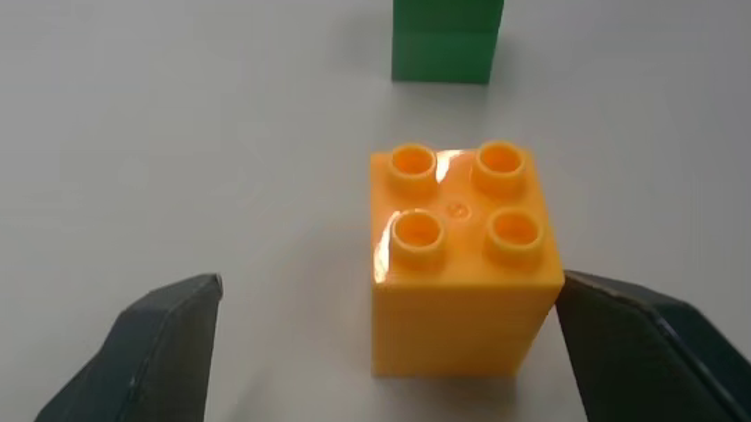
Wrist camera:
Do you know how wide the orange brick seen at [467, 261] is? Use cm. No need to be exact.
3 cm

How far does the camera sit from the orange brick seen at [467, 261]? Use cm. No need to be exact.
9 cm

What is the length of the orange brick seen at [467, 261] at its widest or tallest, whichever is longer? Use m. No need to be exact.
0.04 m

